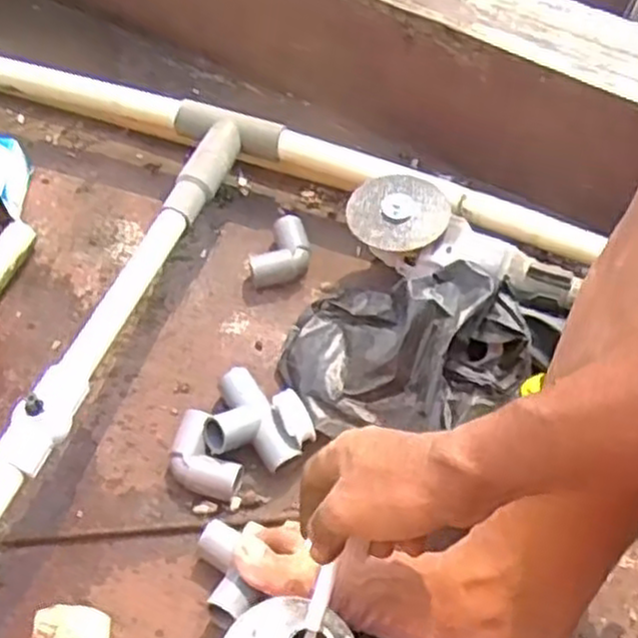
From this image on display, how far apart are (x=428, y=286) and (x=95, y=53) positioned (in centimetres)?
58.6

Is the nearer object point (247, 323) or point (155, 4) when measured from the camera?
point (247, 323)

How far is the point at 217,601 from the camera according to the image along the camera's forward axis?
0.591 m

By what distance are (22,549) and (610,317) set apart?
0.505m

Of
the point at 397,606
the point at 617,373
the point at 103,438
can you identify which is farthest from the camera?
the point at 103,438

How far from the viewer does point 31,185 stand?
34.17 inches

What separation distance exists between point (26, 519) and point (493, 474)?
1.448 feet

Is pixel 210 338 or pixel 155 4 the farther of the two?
pixel 155 4

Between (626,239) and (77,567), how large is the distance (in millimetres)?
500

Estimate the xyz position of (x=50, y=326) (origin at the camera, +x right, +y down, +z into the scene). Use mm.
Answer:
(-268, 7, 768)

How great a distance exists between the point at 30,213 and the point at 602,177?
61.5cm

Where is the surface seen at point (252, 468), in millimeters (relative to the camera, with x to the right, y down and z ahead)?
(-59, 133, 681)

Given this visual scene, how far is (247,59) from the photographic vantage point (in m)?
0.945

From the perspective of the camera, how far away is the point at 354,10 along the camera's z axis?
799 mm

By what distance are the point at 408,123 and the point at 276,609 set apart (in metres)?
0.564

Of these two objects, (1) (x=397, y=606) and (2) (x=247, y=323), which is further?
(2) (x=247, y=323)

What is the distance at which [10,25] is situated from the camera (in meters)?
1.012

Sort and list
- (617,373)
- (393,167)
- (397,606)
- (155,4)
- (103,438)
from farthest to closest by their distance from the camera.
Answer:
(155,4) → (393,167) → (103,438) → (397,606) → (617,373)

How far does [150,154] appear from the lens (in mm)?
892

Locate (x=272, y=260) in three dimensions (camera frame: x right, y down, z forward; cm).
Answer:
(-4.6, -5.9, 77.5)

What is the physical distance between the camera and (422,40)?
780 mm

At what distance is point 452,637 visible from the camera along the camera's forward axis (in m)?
0.530

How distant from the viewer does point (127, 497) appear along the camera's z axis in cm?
67.5
